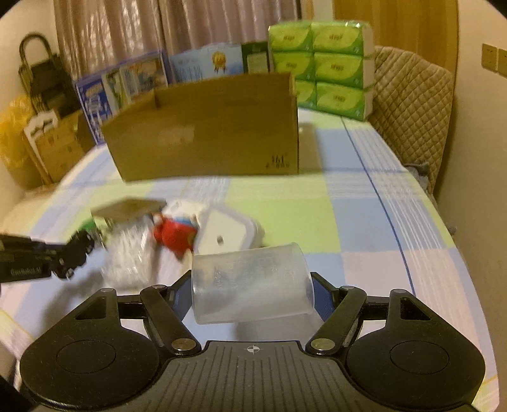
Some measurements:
> Which would need a smaller patch of clear table to be put down, the cardboard box located at (231, 125) or the frosted plastic container located at (261, 284)?
The frosted plastic container.
> Would the gripper need to open wider for the frosted plastic container located at (261, 284) than for the cardboard box located at (231, 125)?
No.
